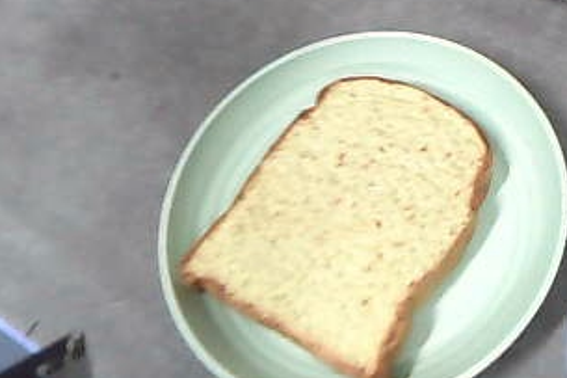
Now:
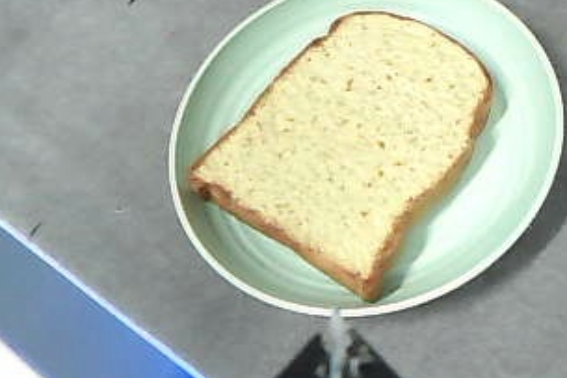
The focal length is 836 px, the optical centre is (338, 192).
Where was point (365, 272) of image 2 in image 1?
[370, 367]
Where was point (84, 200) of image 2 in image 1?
[79, 295]
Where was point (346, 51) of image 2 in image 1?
[335, 122]
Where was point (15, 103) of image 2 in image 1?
[4, 193]
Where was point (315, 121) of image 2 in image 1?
[307, 202]
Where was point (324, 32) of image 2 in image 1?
[311, 103]
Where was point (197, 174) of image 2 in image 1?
[189, 267]
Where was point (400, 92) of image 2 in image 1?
[394, 164]
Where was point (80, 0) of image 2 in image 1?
[63, 78]
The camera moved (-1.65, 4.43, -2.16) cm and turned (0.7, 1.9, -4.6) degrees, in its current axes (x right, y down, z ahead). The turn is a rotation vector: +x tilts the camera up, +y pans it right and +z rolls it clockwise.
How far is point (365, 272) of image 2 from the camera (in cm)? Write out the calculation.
In image 1: (370, 367)
Lens distortion: small
Corrected for the turn = (370, 367) rotated by (-0.7, -1.9, 4.6) degrees = (328, 378)
Shift in y = 378 - 272 = 106 px
Pixels from centre = 378 - 192 = 186 px
Depth = (focal length × move down - pixels from centre × move ahead) / shift = (836 × 4.43 - 186 × (-2.16)) / 106 = (3703.48 - (-401.76)) / 106 = 4105.24 / 106 = 38.7 cm
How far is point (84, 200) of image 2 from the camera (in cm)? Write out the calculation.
In image 1: (79, 295)
Lens distortion: small
Corrected for the turn = (79, 295) rotated by (-0.7, -1.9, 4.6) degrees = (40, 284)
Shift in y = 284 - 200 = 84 px
Pixels from centre = 284 - 192 = 92 px
Depth = (focal length × move down - pixels from centre × move ahead) / shift = (836 × 4.43 - 92 × (-2.16)) / 84 = (3703.48 - (-198.72)) / 84 = 3902.2 / 84 = 46.5 cm
